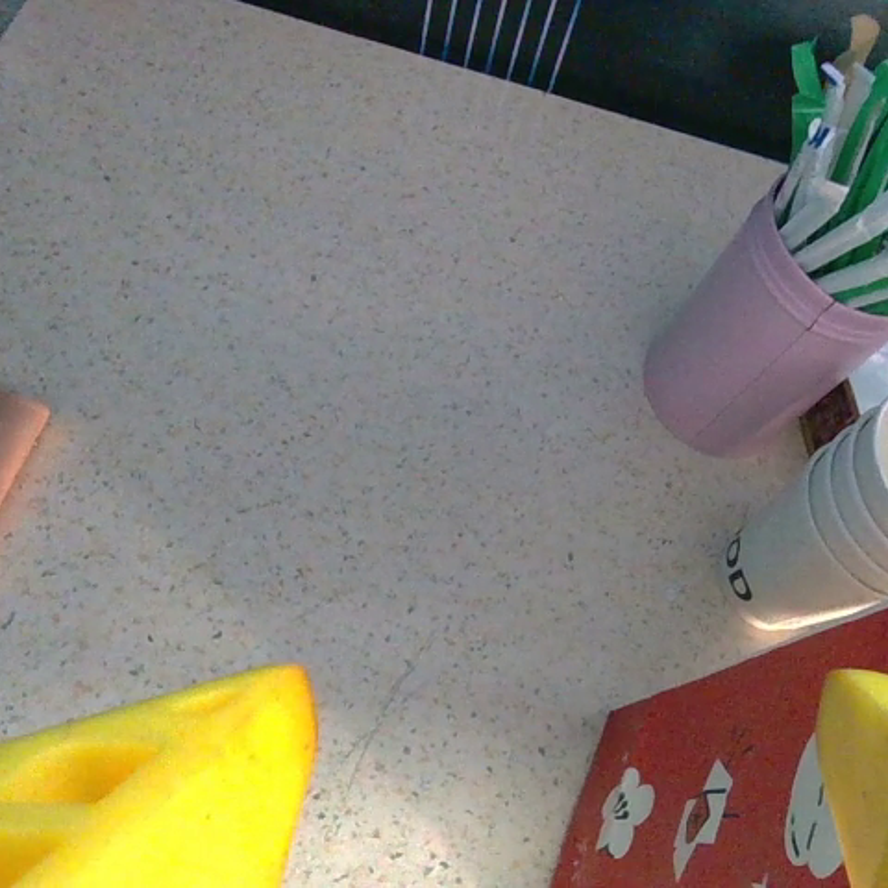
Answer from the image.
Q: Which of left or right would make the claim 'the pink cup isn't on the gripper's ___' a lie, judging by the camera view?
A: Right.
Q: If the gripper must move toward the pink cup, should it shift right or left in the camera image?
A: Right.
